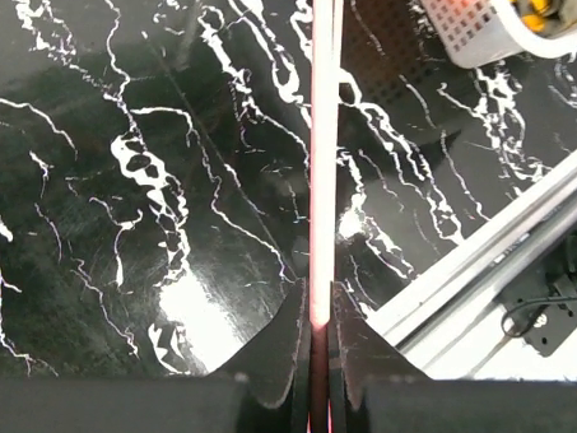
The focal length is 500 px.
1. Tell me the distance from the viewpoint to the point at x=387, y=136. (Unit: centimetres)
40.9 centimetres.
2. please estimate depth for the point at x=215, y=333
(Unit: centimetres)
33.6 centimetres.
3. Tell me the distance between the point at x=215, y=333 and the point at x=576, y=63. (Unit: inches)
17.9 inches.
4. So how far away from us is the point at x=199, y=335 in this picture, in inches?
13.1 inches.
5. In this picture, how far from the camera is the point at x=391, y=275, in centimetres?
38.4 centimetres.
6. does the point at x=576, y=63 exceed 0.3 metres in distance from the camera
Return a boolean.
True
